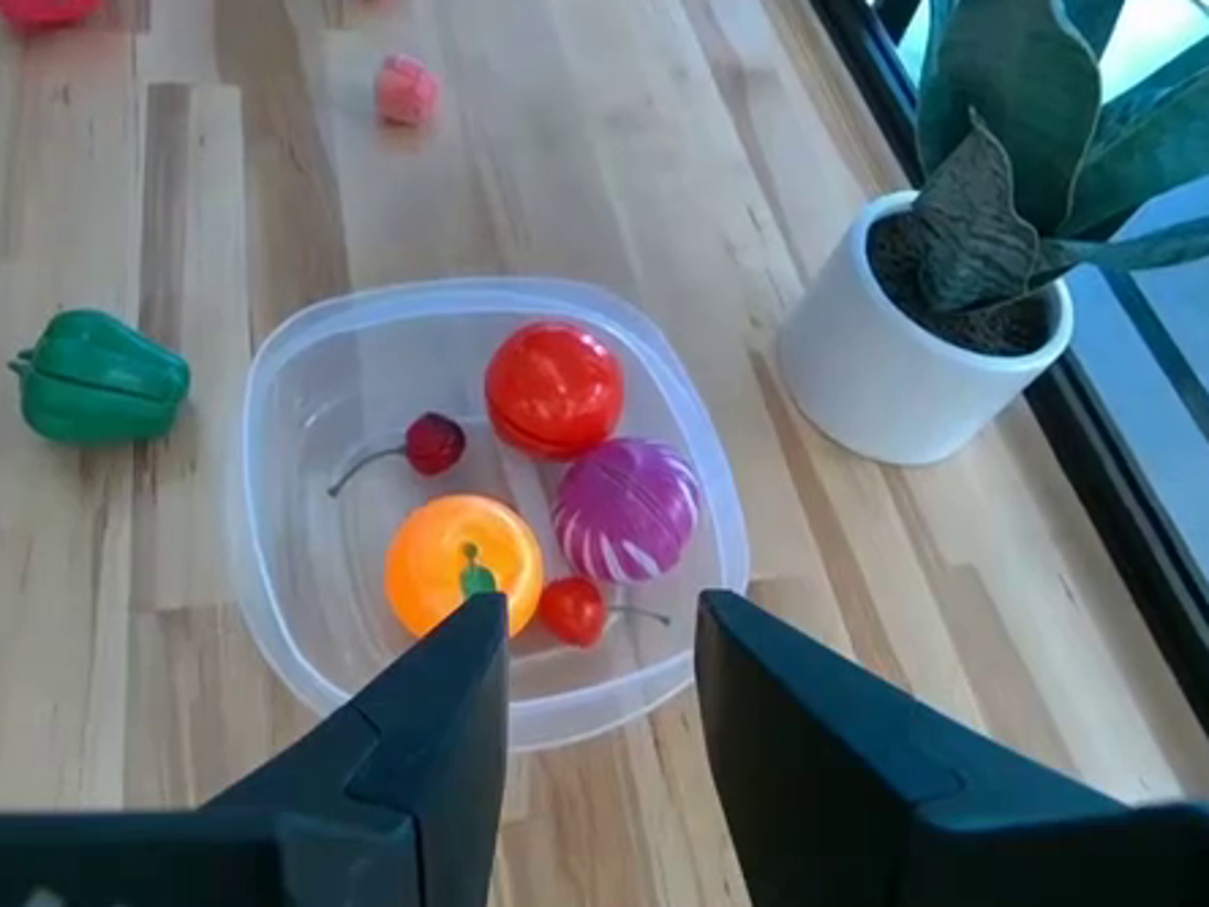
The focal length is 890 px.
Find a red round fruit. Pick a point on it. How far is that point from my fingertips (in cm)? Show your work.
Where the fingertips would meet: at (613, 631), depth ~ 10.9 cm
Red round fruit: at (556, 385), depth ~ 32.2 cm
Forward = object depth - fingertip depth = 32.2 - 10.9 = 21.3 cm
Right of the fingertips ~ 0.0 cm
Down from the fingertips ~ -5.3 cm
Total distance = sqrt(forward**2 + right**2 + down**2) = sqrt(21.3**2 + 0.0**2 + (-5.3)**2) = 21.9 cm
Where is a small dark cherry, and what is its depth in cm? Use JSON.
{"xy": [434, 445], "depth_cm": 34.3}
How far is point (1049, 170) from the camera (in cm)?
27.9
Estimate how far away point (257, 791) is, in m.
0.06
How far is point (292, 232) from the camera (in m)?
0.40
